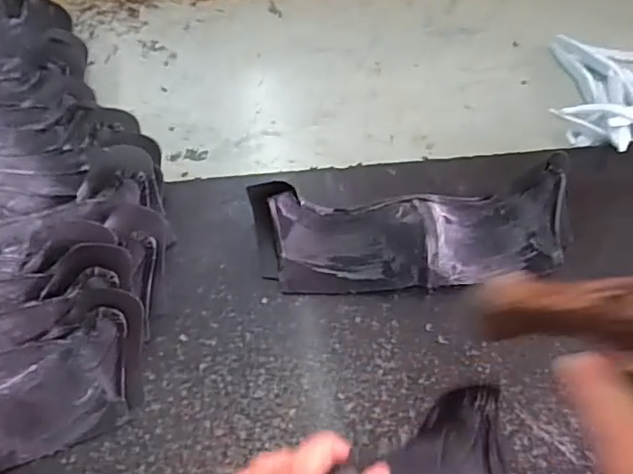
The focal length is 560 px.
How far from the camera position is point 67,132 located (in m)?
0.390

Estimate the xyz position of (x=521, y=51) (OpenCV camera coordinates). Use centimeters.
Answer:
(17.7, -16.0, 48.5)

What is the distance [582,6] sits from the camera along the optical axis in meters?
0.507

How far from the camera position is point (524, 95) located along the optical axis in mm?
463

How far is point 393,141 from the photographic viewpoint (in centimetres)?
44.4

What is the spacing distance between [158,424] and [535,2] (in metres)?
0.471

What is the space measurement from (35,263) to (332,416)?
19.2 cm

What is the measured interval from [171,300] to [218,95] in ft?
0.619

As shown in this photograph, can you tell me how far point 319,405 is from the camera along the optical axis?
32.9 centimetres

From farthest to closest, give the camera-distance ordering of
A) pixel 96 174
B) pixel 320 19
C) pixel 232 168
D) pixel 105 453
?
pixel 320 19 → pixel 232 168 → pixel 96 174 → pixel 105 453

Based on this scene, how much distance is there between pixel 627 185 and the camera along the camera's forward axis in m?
0.396

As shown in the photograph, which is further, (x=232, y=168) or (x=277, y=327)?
(x=232, y=168)

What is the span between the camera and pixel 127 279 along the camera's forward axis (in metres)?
0.340

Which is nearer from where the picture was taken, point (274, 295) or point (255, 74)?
point (274, 295)

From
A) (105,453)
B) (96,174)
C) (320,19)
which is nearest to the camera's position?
(105,453)

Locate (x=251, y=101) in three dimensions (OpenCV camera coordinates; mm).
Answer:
(-52, -110, 456)

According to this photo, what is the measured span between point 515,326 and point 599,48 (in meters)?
0.358

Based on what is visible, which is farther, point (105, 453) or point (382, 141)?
point (382, 141)

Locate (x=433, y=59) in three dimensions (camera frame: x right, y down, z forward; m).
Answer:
(0.101, -0.153, 0.484)

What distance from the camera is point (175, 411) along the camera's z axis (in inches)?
12.87

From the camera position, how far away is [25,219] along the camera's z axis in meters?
0.330

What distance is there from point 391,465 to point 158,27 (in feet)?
1.310

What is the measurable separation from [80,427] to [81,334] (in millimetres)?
53
